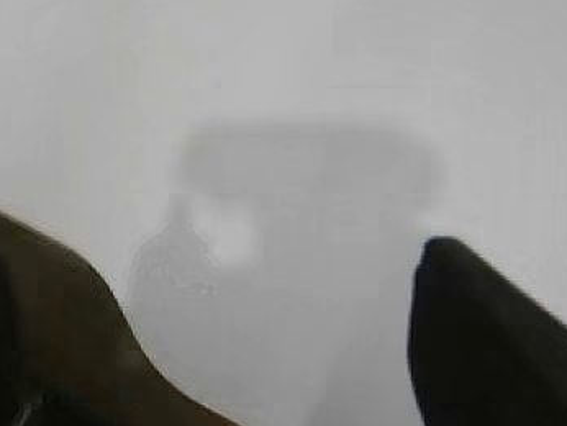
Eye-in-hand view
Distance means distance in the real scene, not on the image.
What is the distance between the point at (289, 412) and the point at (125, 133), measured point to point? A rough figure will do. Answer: Approximately 11 centimeters.
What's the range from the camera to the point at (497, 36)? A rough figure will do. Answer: Approximately 28 centimeters.
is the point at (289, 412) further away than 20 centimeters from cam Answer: Yes.
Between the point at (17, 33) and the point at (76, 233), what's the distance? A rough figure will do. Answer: Approximately 8 centimeters.
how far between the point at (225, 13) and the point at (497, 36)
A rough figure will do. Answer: Approximately 10 centimeters.
